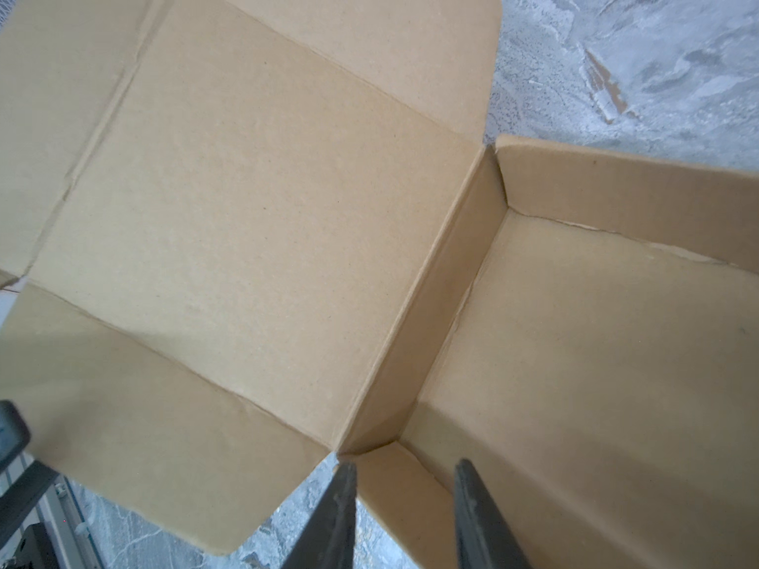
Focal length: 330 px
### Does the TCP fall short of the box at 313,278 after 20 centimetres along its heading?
No

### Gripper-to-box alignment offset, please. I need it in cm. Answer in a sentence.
The offset is 3.7 centimetres to the left and 2.8 centimetres up.

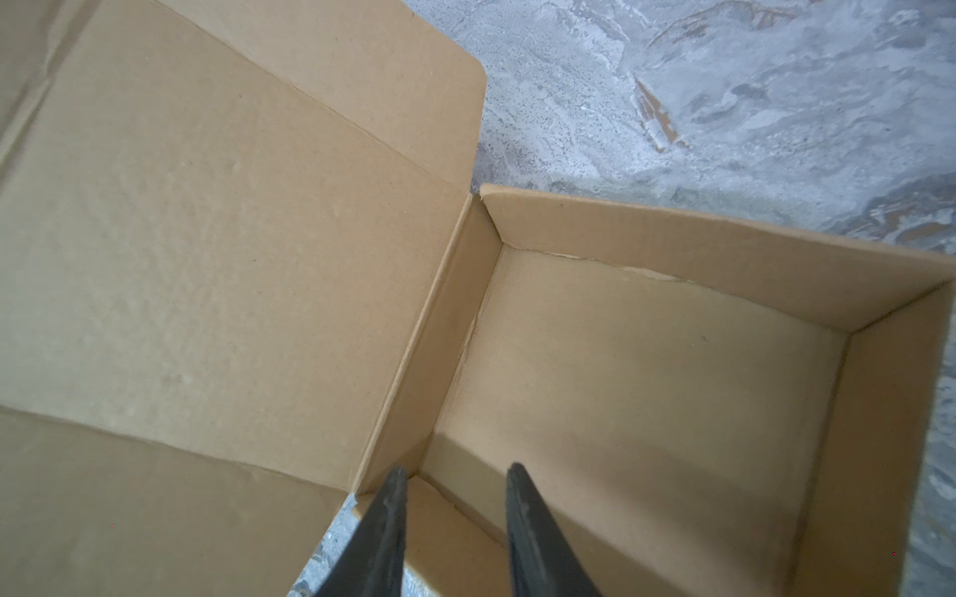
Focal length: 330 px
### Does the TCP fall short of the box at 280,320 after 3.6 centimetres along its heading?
Yes

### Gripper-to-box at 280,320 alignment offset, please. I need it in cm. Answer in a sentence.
The offset is 6.4 centimetres to the left and 2.2 centimetres up.

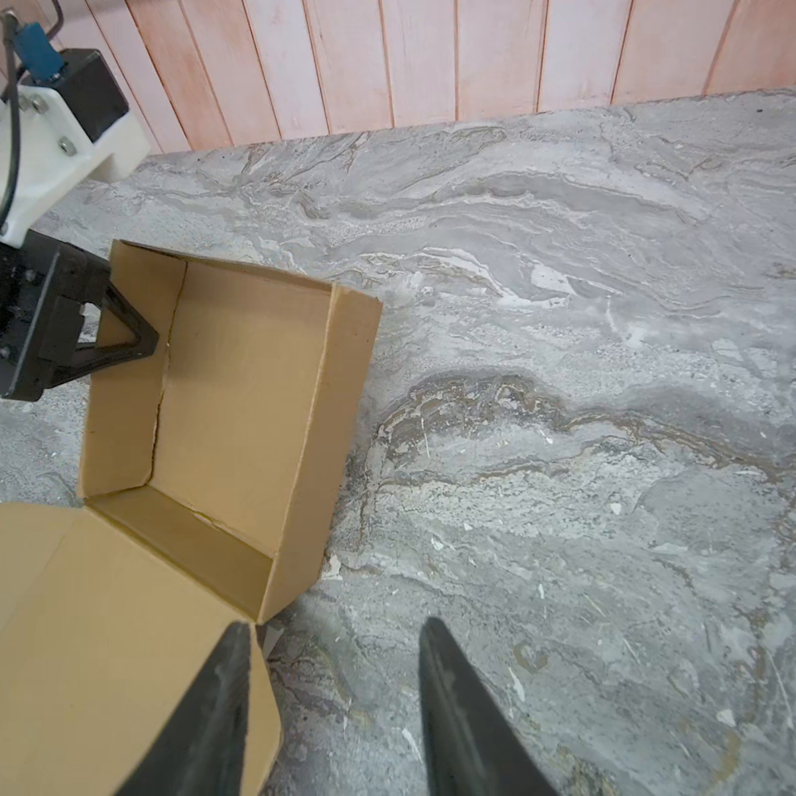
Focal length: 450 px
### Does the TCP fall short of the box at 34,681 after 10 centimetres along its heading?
No

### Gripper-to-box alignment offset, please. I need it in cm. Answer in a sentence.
The offset is 14.1 centimetres to the left and 12.7 centimetres down.

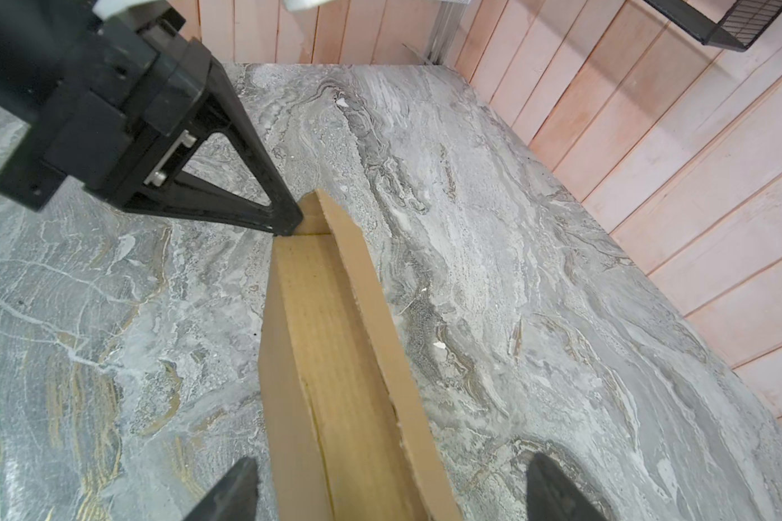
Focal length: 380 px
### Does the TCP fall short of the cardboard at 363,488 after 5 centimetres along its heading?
No

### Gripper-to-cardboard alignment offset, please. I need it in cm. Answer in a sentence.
The offset is 1.0 centimetres to the left and 6.1 centimetres down.

